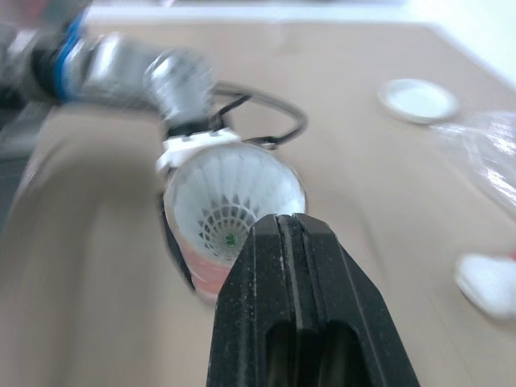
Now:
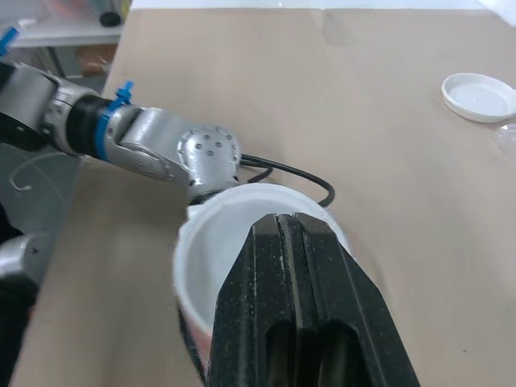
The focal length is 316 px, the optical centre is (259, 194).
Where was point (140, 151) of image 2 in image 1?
moved
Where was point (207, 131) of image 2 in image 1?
moved
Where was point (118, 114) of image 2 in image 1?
moved
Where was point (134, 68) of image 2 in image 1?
hidden
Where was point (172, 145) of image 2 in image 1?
moved
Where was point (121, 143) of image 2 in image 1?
moved
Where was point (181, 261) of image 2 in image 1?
moved
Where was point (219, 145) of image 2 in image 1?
moved
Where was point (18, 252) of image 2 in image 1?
out of view
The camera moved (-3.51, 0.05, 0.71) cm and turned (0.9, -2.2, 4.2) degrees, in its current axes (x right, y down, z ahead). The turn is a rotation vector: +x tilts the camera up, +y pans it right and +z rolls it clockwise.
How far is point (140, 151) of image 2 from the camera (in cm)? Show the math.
Same point in image 1: it moved, so can't triangulate
Depth ≈ 26.9 cm
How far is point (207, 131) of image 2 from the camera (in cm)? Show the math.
Same point in image 1: it moved, so can't triangulate
Depth ≈ 27.1 cm
